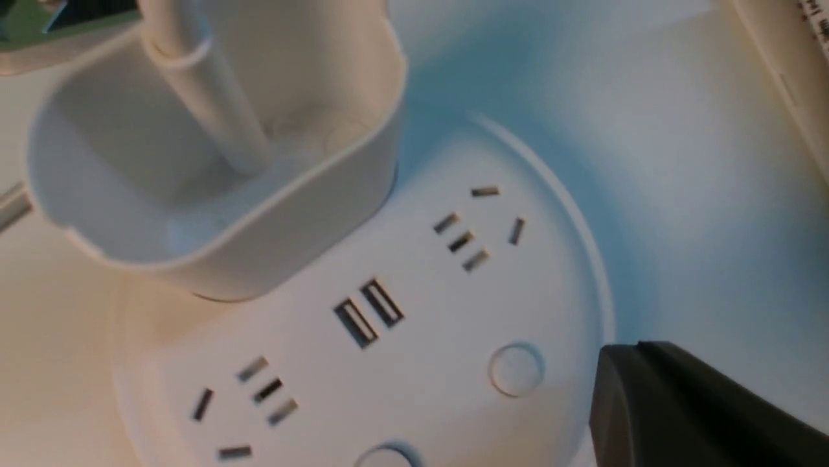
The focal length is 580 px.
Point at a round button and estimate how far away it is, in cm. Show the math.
Pixel: (515, 369)
Endpoints: (496, 389), (536, 349)
Size in pixels = √((536 - 496)² + (389 - 349)²) = 57 px
Actual size ≈ 1.3 cm
Distance from the camera = focal length · actual size / size in pixels = 580 · 1.3 / 57 = 13.2 cm
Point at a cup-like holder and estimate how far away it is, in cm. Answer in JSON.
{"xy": [214, 163], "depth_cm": 14.6}
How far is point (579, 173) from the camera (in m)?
0.183
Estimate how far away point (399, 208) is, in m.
0.146
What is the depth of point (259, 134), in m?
0.137
